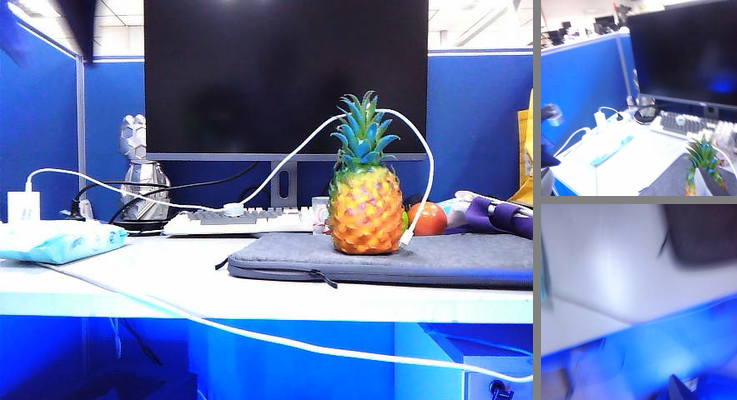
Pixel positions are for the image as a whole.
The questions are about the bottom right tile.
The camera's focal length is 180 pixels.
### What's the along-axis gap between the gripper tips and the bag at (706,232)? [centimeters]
27.1 cm.

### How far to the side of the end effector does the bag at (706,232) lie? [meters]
0.161 m right.

